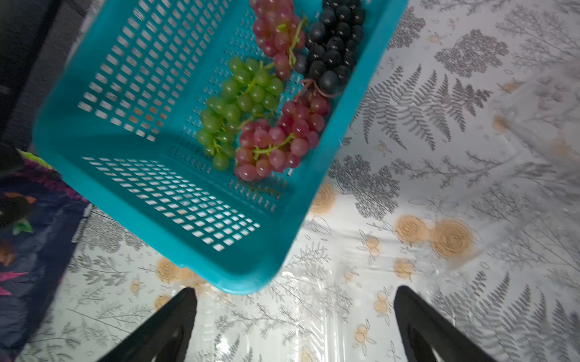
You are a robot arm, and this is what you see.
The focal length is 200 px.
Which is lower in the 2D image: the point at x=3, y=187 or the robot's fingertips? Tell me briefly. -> The robot's fingertips are lower in the 2D image.
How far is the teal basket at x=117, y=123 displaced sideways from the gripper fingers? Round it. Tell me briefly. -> 0.20 m to the left or so.
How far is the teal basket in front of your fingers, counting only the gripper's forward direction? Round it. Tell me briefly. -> About 0.17 m, forward only.
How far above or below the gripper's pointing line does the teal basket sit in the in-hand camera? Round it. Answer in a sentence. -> Jog 0.04 m up.
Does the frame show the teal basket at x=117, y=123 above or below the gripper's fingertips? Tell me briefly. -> In the frame, the teal basket at x=117, y=123 is above the gripper's fingertips.
